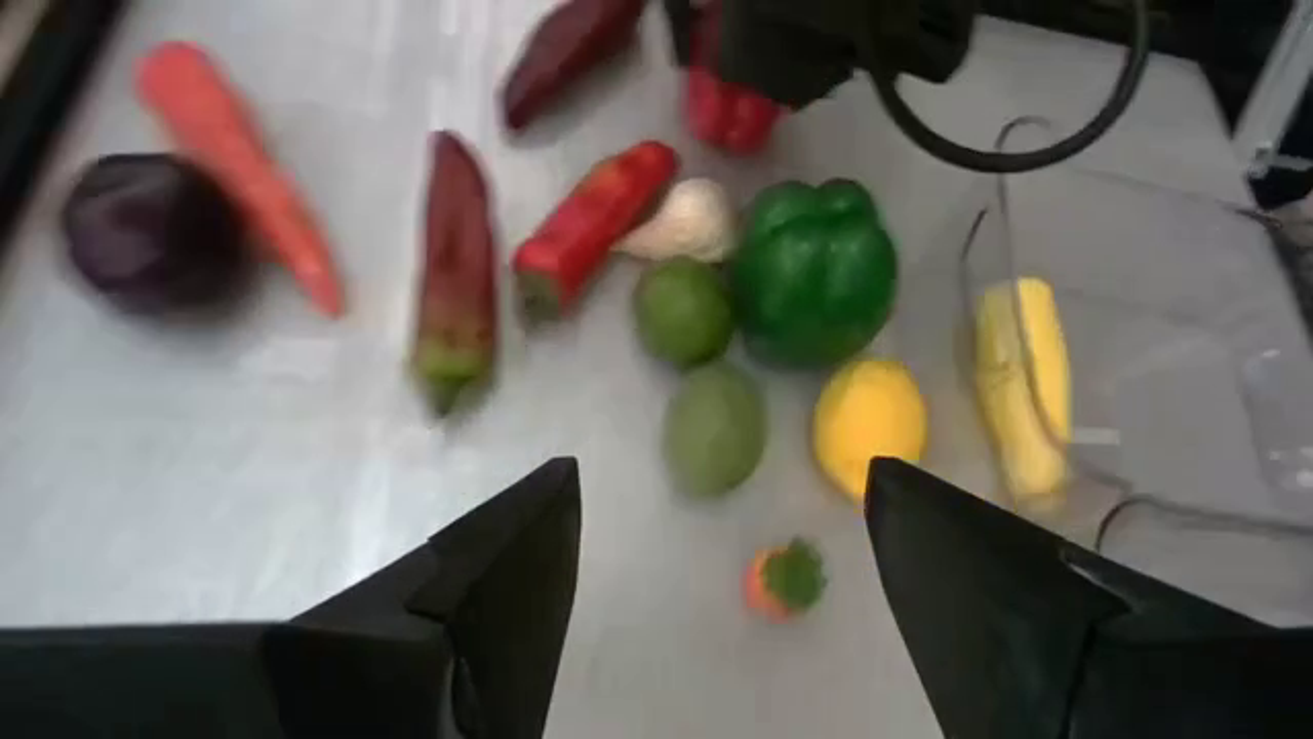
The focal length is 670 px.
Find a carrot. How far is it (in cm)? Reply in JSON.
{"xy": [185, 91], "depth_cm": 29.9}
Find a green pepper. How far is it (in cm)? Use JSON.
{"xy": [813, 263], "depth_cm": 28.1}
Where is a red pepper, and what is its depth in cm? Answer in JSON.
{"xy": [563, 253], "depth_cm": 30.5}
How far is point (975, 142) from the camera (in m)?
0.440
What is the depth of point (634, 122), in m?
0.386
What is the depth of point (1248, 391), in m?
0.405
